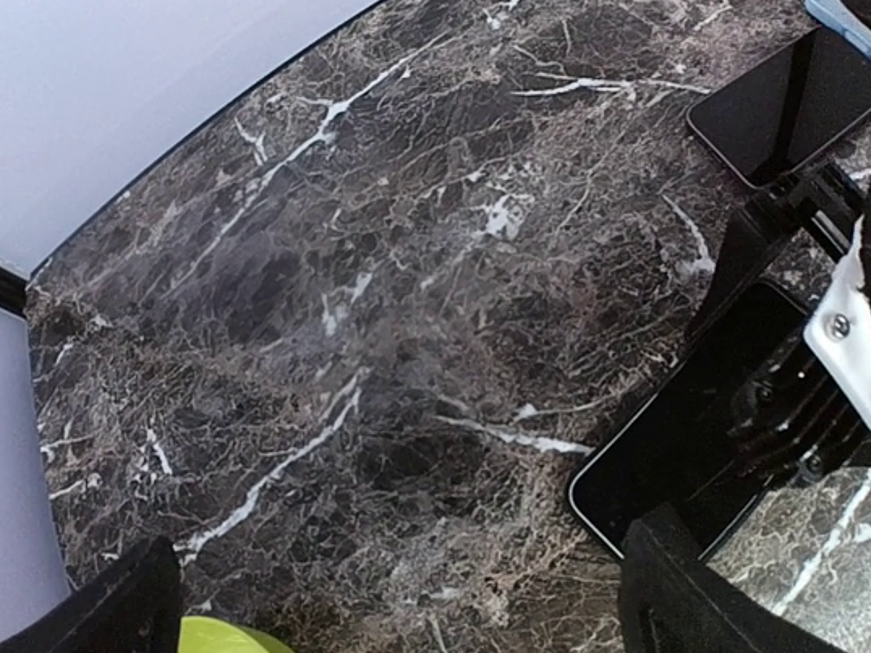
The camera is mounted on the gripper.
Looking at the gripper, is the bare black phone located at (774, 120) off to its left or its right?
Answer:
Right
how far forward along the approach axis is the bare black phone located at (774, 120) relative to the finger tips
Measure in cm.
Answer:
22.0 centimeters
